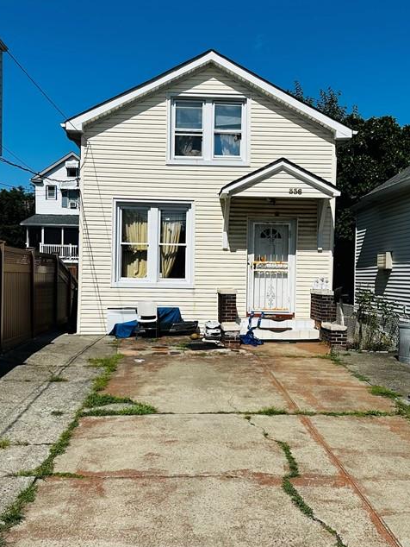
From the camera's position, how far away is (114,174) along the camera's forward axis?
1307 centimetres

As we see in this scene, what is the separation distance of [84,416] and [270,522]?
3.26 metres

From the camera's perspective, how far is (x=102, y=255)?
12.9m

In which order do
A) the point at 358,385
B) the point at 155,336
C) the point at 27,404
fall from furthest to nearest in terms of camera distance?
the point at 155,336 > the point at 358,385 > the point at 27,404

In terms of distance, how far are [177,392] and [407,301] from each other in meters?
9.43

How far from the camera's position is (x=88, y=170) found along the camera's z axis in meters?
13.0

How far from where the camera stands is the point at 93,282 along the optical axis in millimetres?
12922

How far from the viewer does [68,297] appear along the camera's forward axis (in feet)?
56.9

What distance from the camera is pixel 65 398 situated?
23.7 feet

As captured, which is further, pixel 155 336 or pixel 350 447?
pixel 155 336

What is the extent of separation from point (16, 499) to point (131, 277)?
9.20 meters

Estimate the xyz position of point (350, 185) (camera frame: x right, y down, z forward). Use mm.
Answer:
(6807, -4101, 25390)

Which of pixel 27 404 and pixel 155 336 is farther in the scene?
pixel 155 336

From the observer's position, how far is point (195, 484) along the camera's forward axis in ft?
14.7

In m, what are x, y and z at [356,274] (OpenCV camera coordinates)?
(5.77, 0.06, 20.68)

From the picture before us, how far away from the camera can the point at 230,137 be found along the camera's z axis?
1341 centimetres

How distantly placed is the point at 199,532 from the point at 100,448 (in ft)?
6.50

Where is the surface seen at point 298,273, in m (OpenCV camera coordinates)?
(2.30, 0.00, 13.34)

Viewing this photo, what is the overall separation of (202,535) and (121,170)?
34.6 ft

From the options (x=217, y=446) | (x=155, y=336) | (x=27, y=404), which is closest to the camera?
(x=217, y=446)

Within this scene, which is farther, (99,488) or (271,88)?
(271,88)

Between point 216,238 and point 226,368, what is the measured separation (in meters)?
4.55

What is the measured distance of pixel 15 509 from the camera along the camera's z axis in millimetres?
3928
